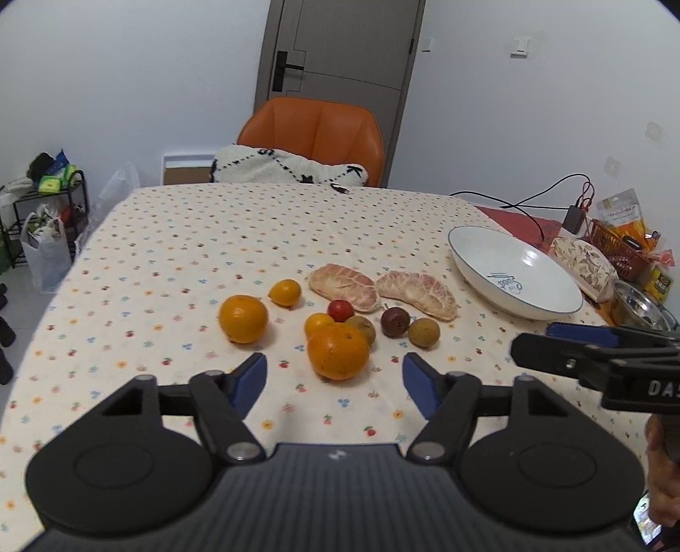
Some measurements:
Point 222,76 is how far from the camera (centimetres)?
129.2 centimetres
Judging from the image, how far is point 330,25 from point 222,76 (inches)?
25.0 inches
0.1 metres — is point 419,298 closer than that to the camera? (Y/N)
N
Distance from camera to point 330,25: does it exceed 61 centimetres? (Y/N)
Y
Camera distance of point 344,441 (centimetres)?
17.9 centimetres
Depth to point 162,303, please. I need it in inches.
9.9 inches
